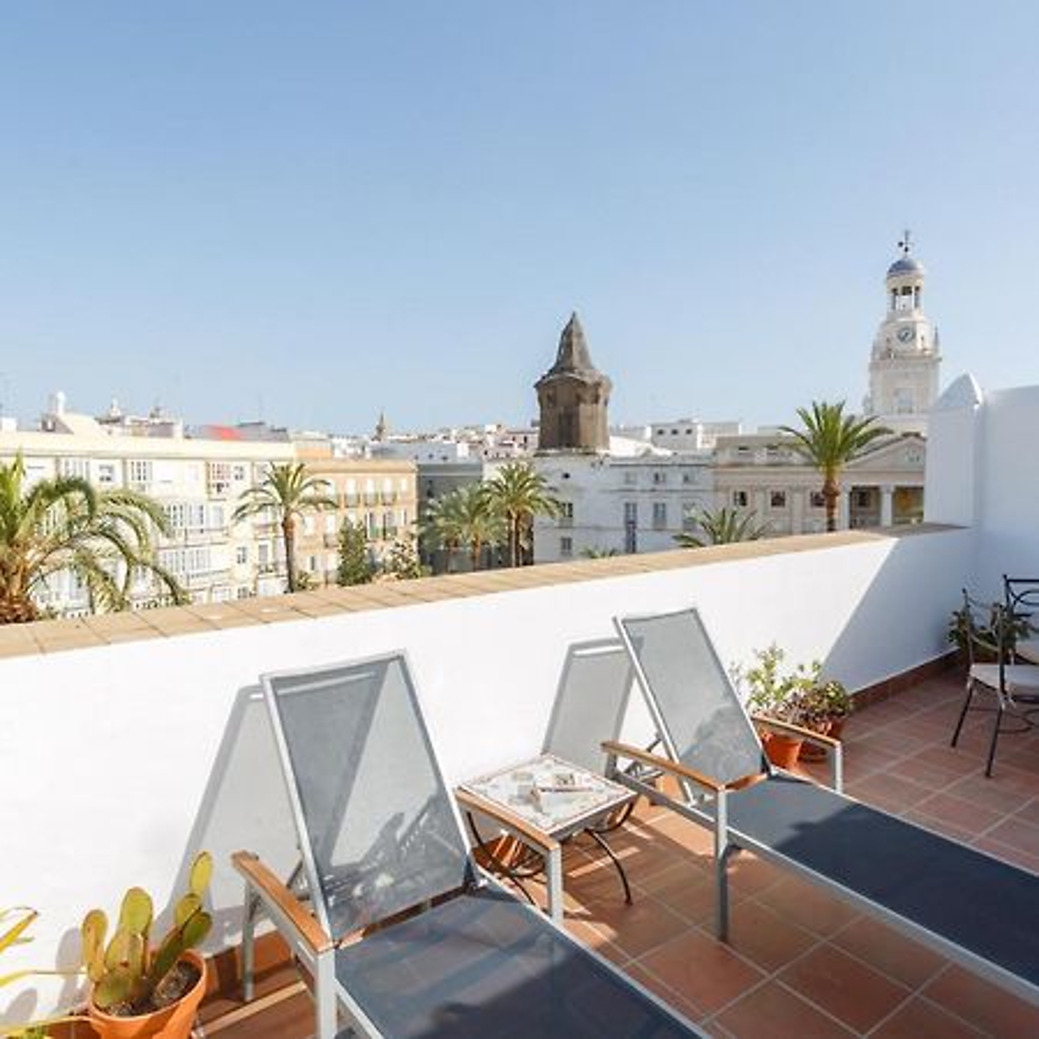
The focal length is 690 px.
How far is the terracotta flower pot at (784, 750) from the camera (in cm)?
438.7
